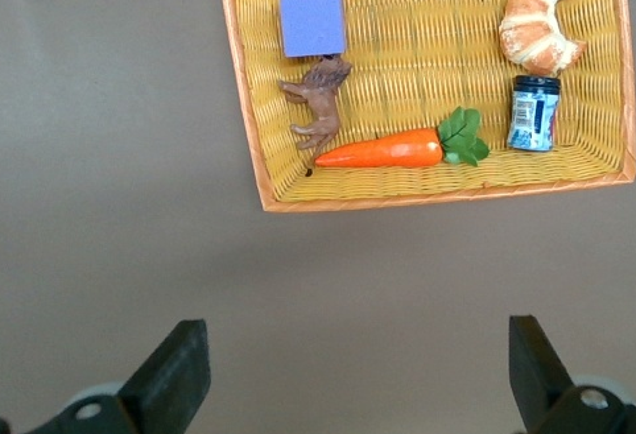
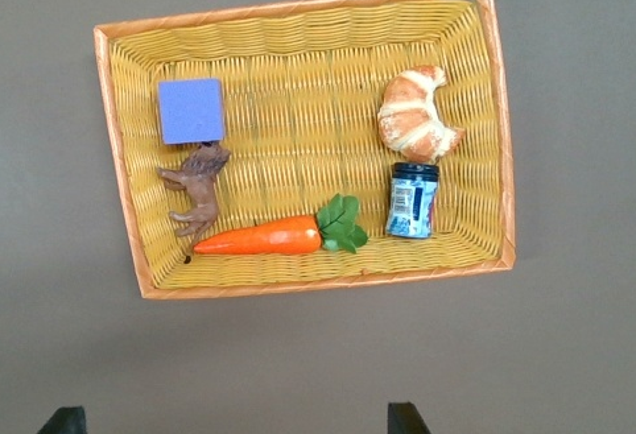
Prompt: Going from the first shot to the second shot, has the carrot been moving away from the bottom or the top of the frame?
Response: The top.

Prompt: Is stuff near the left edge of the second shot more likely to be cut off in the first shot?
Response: No.

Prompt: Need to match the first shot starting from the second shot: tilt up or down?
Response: Down.

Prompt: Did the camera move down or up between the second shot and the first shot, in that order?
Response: Down.

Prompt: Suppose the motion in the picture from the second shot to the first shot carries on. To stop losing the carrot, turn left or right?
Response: Right.

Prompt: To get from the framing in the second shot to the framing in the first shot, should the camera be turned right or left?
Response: Left.

